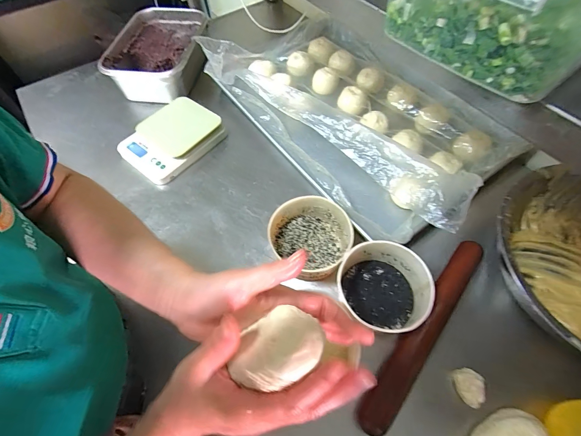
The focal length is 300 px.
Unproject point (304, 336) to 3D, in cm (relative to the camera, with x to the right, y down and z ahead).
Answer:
(1.0, 8.4, 21.2)

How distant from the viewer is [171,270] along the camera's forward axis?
267 millimetres

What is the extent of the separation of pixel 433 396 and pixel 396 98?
1.873ft

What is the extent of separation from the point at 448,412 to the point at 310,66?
76.5 centimetres

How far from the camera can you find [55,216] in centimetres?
29.8

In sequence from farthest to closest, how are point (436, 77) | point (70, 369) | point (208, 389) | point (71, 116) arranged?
point (71, 116), point (436, 77), point (70, 369), point (208, 389)

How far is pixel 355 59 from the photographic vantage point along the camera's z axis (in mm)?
742

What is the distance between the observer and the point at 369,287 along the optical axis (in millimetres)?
482

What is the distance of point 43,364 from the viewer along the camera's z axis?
0.21m

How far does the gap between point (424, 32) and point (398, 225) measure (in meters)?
0.31

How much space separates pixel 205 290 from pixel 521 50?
0.32 metres

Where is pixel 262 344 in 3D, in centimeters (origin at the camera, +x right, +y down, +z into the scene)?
(-2.1, 9.3, 22.1)

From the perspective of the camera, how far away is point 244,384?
0.22 metres

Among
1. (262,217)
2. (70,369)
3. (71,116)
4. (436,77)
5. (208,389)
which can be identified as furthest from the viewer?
(71,116)

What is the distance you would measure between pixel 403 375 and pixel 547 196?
392 mm

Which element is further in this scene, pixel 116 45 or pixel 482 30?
pixel 116 45

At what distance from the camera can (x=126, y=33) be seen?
794 millimetres

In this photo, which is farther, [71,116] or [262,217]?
[71,116]

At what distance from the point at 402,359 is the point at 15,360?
0.41 metres

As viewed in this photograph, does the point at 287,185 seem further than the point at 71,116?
No

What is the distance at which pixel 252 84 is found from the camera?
0.58 meters

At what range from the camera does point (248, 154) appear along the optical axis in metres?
0.67

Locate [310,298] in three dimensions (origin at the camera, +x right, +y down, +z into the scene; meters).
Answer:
(0.017, 0.069, 0.255)
